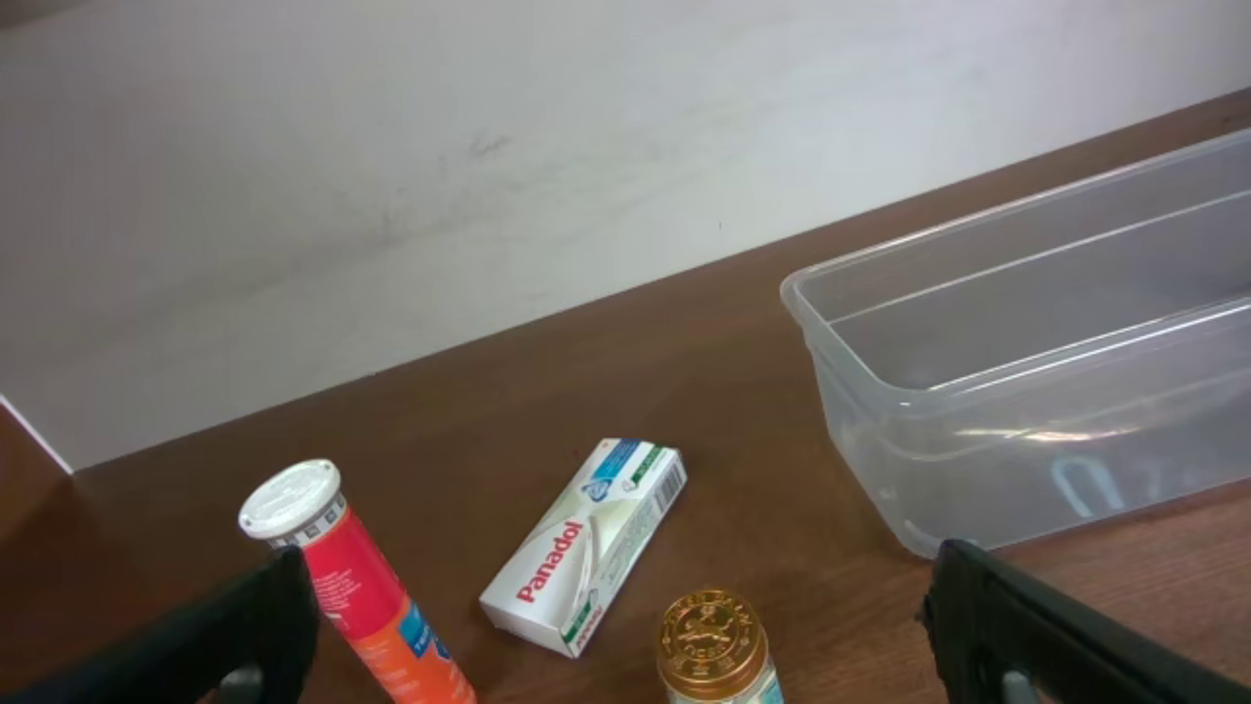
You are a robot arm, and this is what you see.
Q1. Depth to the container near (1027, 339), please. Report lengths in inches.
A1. 14.1

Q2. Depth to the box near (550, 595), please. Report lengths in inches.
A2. 11.3

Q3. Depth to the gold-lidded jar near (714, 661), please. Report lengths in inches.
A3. 8.1

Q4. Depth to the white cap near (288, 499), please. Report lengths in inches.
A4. 8.0

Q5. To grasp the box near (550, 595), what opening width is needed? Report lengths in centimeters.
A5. 5.2

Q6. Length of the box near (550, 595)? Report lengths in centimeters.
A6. 11.7

